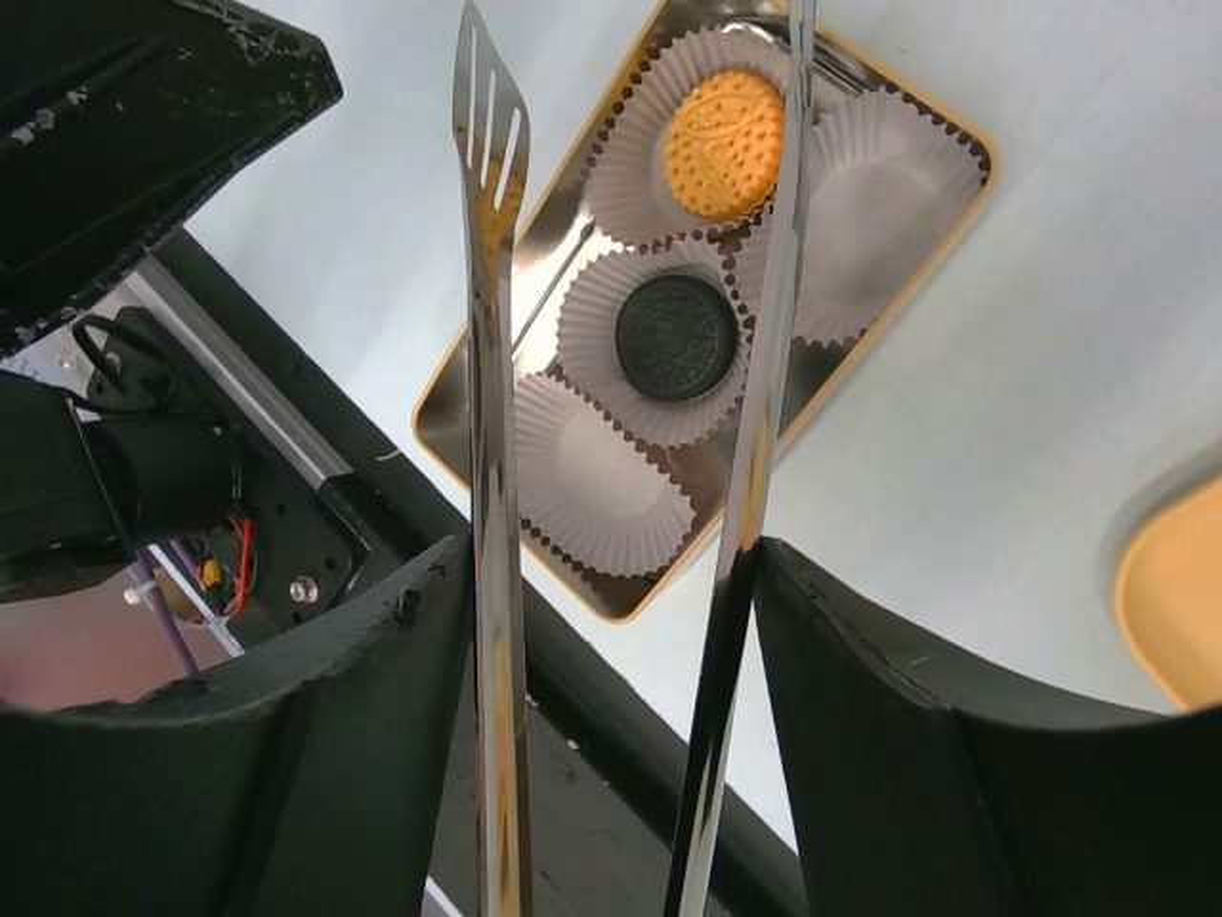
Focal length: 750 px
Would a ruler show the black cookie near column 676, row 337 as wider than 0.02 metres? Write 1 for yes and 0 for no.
1
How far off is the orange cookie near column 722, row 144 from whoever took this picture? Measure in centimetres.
around 25.2 centimetres
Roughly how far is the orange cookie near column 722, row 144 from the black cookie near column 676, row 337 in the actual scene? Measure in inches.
around 2.6 inches
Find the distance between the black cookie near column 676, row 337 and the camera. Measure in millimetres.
around 273 millimetres
